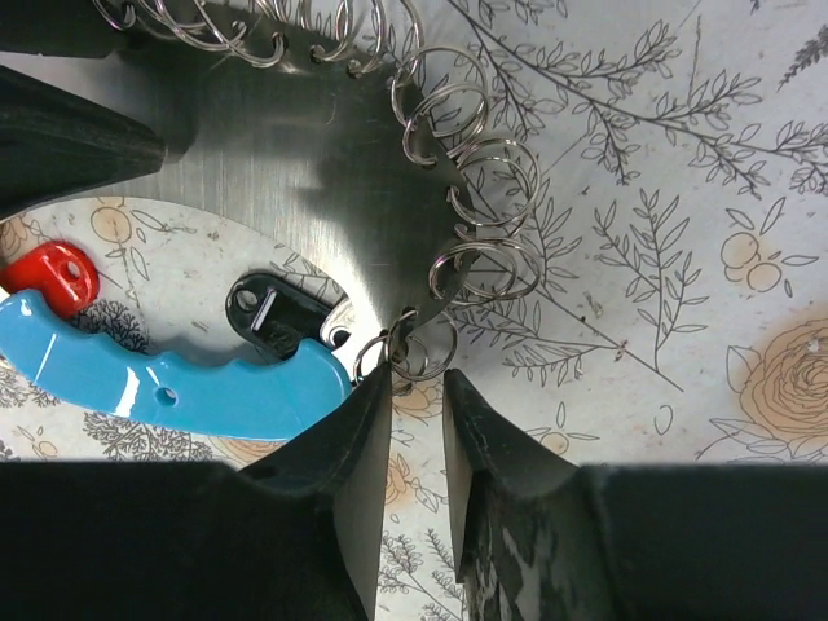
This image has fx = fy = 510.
Query: Gripper yanks the blue handle sideways, camera view: which way does it go, left or right?
Result: right
Query: Would turning the camera left swing it toward or away from the red-tagged key seen at (56, 268)?
Result: toward
Query: If this photo were mirrored horizontally, which would appear on the right, the blue handle or the red-tagged key seen at (56, 268)?
Result: the red-tagged key
Query: With scissors working down from the picture's top, which of the blue handle or the red-tagged key seen at (56, 268) do they reach first?
Result: the red-tagged key
